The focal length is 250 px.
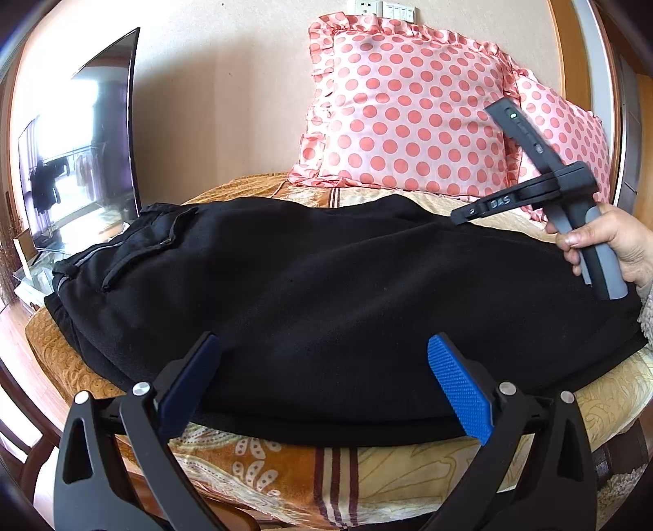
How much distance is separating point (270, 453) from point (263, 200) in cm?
22.1

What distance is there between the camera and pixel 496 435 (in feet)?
0.143

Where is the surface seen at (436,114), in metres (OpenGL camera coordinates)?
(0.220, 0.306, -0.399)

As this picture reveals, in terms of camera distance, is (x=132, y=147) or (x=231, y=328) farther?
(x=132, y=147)

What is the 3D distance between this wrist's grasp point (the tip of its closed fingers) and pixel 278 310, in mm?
27

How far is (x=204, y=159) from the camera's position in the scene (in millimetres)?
617

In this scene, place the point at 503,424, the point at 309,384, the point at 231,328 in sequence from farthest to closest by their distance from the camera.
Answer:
the point at 231,328
the point at 309,384
the point at 503,424

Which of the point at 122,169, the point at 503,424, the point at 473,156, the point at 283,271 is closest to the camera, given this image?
the point at 503,424

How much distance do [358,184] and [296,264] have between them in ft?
1.171

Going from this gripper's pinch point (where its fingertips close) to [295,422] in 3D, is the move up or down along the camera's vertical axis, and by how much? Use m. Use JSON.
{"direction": "down", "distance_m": 0.025}

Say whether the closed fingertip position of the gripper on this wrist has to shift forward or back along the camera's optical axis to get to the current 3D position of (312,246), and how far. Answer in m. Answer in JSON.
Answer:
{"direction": "forward", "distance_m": 0.061}

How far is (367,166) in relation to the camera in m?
0.450

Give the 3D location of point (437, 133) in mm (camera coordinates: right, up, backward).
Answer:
(220, 264, -410)

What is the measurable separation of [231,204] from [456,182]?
16.61 inches

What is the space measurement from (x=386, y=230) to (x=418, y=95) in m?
0.380

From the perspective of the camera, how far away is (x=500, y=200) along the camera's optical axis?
176mm

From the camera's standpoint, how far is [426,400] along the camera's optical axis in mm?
86

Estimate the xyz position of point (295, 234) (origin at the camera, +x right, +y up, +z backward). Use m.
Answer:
(-0.025, 0.027, -0.205)

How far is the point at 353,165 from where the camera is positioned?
457 millimetres

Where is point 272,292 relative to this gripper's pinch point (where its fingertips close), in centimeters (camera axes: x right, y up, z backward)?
(-3.1, 2.0, -1.1)

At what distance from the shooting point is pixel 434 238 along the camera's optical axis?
0.212 meters

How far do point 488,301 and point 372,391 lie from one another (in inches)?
4.09

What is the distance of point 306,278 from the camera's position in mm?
153

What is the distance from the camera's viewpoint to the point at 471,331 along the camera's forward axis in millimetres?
120

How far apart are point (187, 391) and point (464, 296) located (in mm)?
157

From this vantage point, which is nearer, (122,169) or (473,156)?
(473,156)
